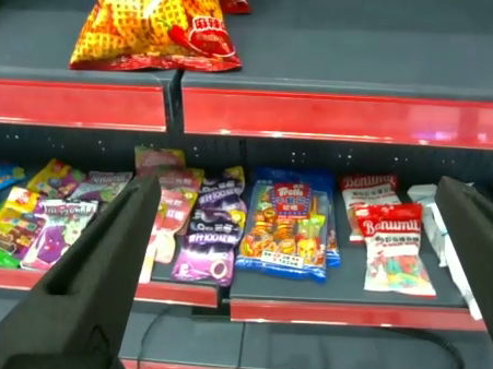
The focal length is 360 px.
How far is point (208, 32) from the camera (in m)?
0.282
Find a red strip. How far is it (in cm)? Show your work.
Position in the image: (438, 318)
Endpoints: (230, 309), (475, 320)
Size in the image = √((475 − 230)² + (320 − 309)²) = 245 px
Real size ≈ 37.5 cm
Distance from the camera = focal length × real size ÷ size in the image = 360 × 37.5 ÷ 245 = 55.1 cm
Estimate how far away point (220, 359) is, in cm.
82.3
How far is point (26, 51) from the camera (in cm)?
31.4
